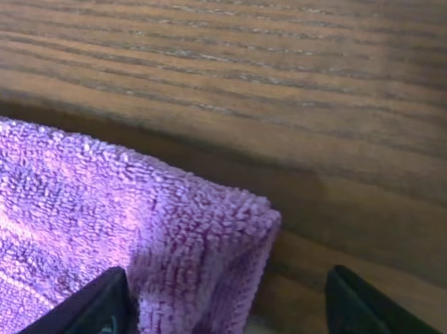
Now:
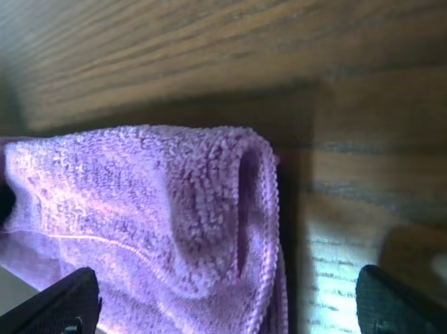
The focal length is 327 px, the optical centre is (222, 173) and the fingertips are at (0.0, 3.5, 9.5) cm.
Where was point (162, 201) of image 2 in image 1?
[121, 243]
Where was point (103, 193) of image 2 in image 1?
[18, 208]
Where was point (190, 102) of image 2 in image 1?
[163, 137]
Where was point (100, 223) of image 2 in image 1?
out of view
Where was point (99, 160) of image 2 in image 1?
[30, 164]
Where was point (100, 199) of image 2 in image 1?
[5, 213]
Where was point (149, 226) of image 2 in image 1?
[72, 265]
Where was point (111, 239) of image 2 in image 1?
out of view
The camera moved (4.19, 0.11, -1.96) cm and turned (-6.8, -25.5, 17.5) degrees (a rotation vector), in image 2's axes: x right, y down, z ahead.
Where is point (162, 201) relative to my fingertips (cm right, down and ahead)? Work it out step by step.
Same point in image 1: (121, 243)
Lens distortion: small
Without the rotation = (121, 243) rotated by (6.8, 25.5, -17.5) degrees = (287, 206)
Disparity in x = 287 − 162 = 125 px
Pixels from centre = 287 − 222 = 65 px
Depth = (focal length × move right − pixels from centre × move ahead) ÷ disparity = (327 × 4.19 − 65 × (-1.96)) ÷ 125 = (1370.13 − (-127.4)) ÷ 125 = 1497.53 ÷ 125 = 12.0 cm
Right of the camera = (x − centre x) × depth ÷ focal length = (162 − 222) × 12.0 ÷ 327 = -2.2 cm
Down from the camera = (y − centre y) × depth ÷ focal length = (201 − 173) × 12.0 ÷ 327 = 1.0 cm
From the fingertips = (right, down, depth) − fingertips = (-2.2, 1.0, 12.0) − (0.0, 3.5, 9.5) = (-2.2, -2.5, 2.5) cm
Between the fingers? no
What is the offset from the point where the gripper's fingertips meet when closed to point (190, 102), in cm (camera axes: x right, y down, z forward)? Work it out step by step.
Same point in image 1: (163, 137)
Lens distortion: small
Without the rotation = (163, 137) rotated by (6.8, 25.5, -17.5) degrees = (295, 94)
Disparity in x = 295 − 190 = 105 px
Pixels from centre = 295 − 222 = 73 px
Depth = (focal length × move right − pixels from centre × move ahead) ÷ disparity = (327 × 4.19 − 73 × (-1.96)) ÷ 105 = (1370.13 − (-143.08)) ÷ 105 = 1513.21 ÷ 105 = 14.4 cm
Right of the camera = (x − centre x) × depth ÷ focal length = (190 − 222) × 14.4 ÷ 327 = -1.4 cm
Down from the camera = (y − centre y) × depth ÷ focal length = (102 − 173) × 14.4 ÷ 327 = -3.1 cm
From the fingertips = (right, down, depth) − fingertips = (-1.4, -3.1, 14.4) − (0.0, 3.5, 9.5) = (-1.4, -6.6, 4.9) cm
Between the fingers? no
